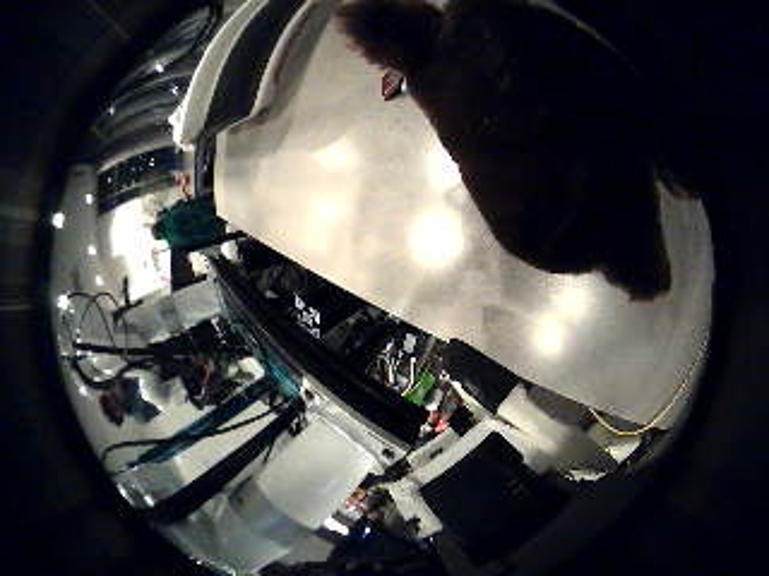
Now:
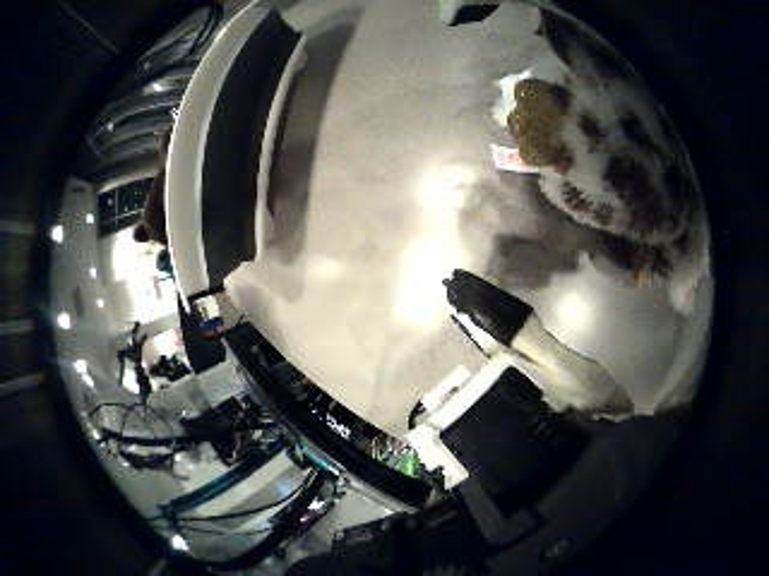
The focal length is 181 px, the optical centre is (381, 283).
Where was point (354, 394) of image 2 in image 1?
[326, 238]
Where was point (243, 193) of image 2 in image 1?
[258, 61]
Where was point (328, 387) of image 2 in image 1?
[299, 251]
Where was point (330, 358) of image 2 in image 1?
[304, 195]
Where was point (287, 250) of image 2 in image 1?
[281, 105]
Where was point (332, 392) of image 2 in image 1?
[303, 255]
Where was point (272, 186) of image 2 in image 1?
[278, 69]
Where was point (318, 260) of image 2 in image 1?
[308, 91]
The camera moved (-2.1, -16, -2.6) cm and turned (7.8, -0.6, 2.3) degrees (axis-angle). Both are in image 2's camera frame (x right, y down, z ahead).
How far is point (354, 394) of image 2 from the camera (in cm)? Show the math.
Match in image 1: (326, 238)
Lens distortion: too large to triangulate
Depth by eye ≈ 20.7 cm
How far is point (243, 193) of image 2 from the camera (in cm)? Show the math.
Match in image 1: (258, 61)
Lens distortion: too large to triangulate
Depth by eye ≈ 14.3 cm
